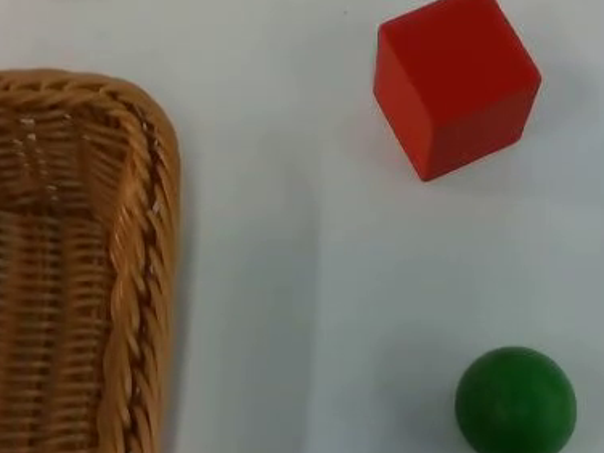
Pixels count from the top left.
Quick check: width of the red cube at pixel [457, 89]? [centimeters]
6.4 cm.

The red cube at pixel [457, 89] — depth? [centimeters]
37.5 cm.

